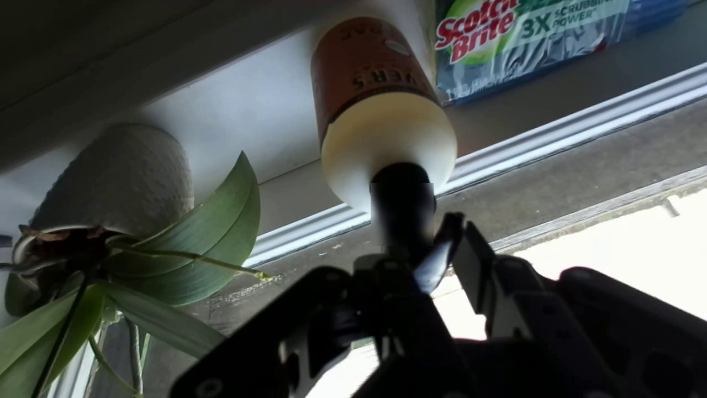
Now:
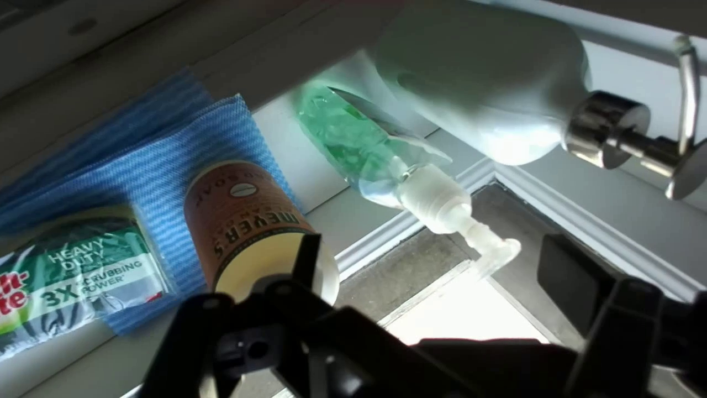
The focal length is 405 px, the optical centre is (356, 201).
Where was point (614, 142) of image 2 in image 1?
out of view
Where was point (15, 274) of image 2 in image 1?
out of view
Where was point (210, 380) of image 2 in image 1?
on the gripper
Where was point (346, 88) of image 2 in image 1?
out of view
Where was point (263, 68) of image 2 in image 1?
out of view
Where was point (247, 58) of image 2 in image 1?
out of view
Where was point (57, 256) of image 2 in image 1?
out of view
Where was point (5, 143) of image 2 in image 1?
out of view
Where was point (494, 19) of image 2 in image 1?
out of view
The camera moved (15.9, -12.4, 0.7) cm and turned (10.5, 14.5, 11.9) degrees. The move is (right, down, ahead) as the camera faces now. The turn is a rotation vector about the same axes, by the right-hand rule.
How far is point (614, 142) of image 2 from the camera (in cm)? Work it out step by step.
In image 1: out of view, so can't triangulate
Estimated depth ≈ 17.8 cm
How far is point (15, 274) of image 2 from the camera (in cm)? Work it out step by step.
In image 1: out of view, so can't triangulate
Estimated depth ≈ 23.3 cm
